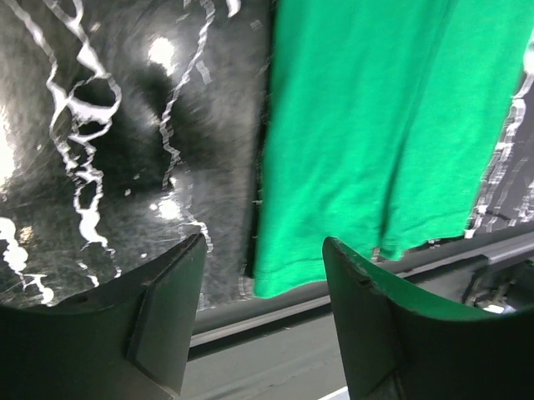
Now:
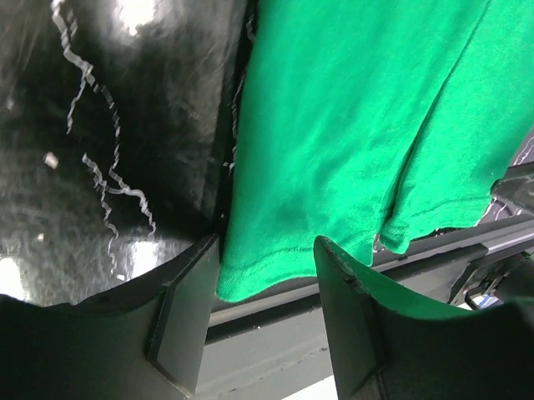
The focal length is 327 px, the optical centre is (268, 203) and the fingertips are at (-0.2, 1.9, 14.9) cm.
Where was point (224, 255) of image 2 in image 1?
[255, 263]
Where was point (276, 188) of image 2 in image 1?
[290, 215]
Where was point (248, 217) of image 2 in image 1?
[271, 235]
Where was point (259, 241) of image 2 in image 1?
[281, 252]
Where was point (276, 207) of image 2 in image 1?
[292, 228]
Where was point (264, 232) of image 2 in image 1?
[284, 246]
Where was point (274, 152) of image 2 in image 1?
[286, 190]
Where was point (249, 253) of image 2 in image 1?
[274, 261]
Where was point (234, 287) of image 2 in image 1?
[266, 287]
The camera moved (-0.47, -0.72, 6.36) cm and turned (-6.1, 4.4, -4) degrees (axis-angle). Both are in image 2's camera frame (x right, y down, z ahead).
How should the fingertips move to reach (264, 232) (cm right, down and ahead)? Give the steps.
Same point in image 1: (284, 246)
Lens distortion: small, but the parallax is too slight for a reliable depth
Depth by eye ≈ 15.0 cm
Right of the camera = (x - centre x) * depth / focal length = (264 - 268) * 15.0 / 327 = -0.2 cm
Down from the camera = (y - centre y) * depth / focal length = (232 - 203) * 15.0 / 327 = 1.3 cm
Offset = (right, down, depth) - fingertips = (-0.2, 1.3, 15.0) - (-0.2, 1.9, 14.9) = (0.0, -0.6, 0.1) cm
Between the fingers? maybe
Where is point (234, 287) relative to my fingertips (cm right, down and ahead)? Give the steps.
Same point in image 1: (266, 287)
Lens distortion: small
With the camera's turn undone = (266, 287) rotated by (6.1, -4.4, 4) degrees = (237, 250)
Parallax in y = 250 - 287 = -37 px
Pixels from centre = 250 - 203 = 47 px
Depth = (focal length * move down - pixels from centre * move ahead) / parallax = (327 * (-0.72) - 47 * 6.36) / (-37) = (-235.44 - 298.92) / (-37) = -534.36 / (-37) = 14.4 cm
Right of the camera = (x - centre x) * depth / focal length = (234 - 268) * 14.4 / 327 = -1.5 cm
Down from the camera = (y - centre y) * depth / focal length = (287 - 203) * 14.4 / 327 = 3.7 cm
Offset = (right, down, depth) - fingertips = (-1.5, 3.7, 14.4) - (-0.2, 1.9, 14.9) = (-1.3, 1.8, -0.5) cm
Between the fingers? yes
